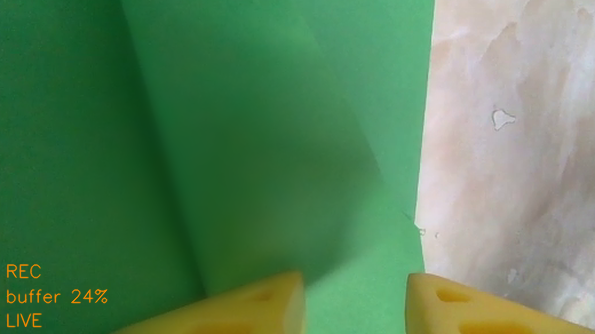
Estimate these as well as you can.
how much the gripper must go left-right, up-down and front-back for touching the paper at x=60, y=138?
Left by 3.9 centimetres; up by 4.5 centimetres; back by 1.7 centimetres.
